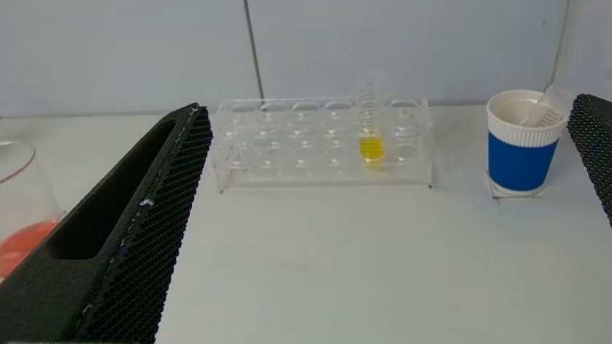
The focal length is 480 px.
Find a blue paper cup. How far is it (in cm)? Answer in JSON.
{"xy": [523, 144], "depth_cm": 44.9}
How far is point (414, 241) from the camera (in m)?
0.445
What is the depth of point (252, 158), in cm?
53.9
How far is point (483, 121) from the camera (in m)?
0.616
